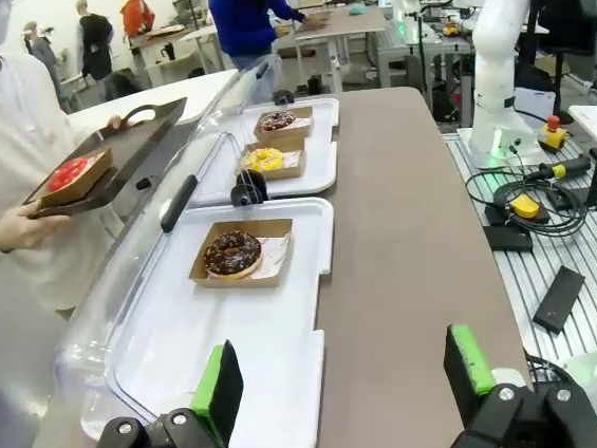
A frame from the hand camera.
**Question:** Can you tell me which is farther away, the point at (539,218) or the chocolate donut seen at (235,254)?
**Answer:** The point at (539,218) is the farther one.

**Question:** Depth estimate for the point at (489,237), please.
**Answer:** It's roughly 726 mm from the lens.

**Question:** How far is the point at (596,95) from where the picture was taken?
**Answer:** Close to 2986 mm.

